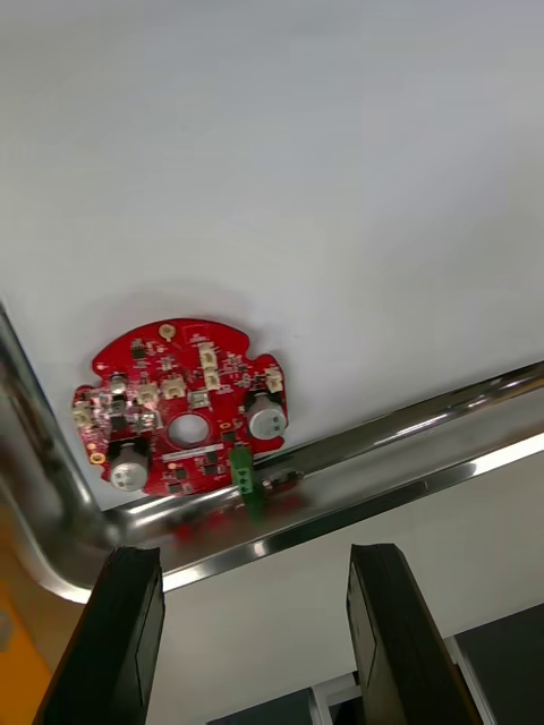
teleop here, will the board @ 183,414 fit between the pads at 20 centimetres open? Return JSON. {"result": true}
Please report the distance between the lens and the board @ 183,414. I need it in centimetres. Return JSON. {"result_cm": 19.6}
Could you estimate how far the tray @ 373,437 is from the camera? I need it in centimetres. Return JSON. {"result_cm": 22.3}
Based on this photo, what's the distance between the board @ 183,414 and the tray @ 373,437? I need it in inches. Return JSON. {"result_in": 3.8}
